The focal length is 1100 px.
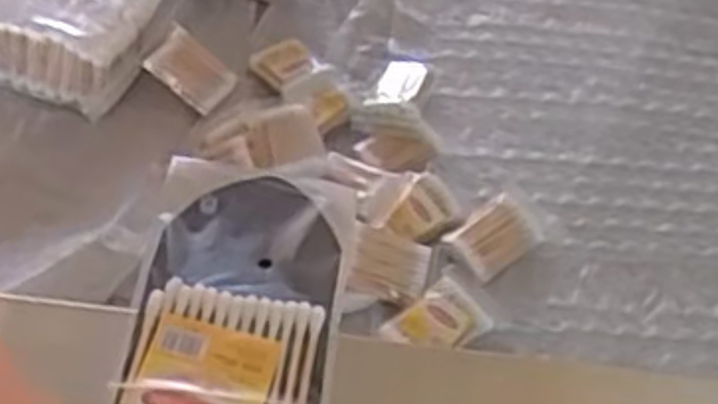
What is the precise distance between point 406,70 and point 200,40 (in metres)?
0.192

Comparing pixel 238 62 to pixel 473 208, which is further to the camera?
pixel 238 62

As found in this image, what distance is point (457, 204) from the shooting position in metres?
0.920

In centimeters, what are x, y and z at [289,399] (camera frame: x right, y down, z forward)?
(-2.1, 5.9, 32.8)

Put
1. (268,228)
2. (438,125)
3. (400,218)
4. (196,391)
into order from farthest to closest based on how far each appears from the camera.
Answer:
(438,125)
(400,218)
(268,228)
(196,391)

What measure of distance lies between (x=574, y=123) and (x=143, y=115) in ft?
1.262

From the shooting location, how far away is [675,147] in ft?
3.224

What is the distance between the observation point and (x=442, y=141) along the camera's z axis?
967 millimetres

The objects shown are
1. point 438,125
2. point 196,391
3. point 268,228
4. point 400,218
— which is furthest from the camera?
point 438,125

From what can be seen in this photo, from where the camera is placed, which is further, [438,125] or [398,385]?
[438,125]

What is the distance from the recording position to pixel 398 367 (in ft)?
1.132

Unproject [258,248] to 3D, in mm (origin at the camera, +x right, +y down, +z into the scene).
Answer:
(-33, 15, 364)

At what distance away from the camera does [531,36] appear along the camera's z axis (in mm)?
1052

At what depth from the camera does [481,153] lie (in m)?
0.977

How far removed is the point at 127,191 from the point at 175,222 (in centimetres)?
57.8

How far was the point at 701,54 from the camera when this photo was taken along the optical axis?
3.450 feet

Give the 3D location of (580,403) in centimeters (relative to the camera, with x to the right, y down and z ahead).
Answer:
(6.7, 6.1, 33.5)

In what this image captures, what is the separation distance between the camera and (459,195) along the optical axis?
0.935m

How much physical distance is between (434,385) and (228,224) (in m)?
0.088

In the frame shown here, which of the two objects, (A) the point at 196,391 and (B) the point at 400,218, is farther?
(B) the point at 400,218

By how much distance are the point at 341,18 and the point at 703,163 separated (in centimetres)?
36.1

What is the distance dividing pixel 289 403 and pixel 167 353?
41 mm

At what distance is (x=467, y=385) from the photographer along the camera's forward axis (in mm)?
344
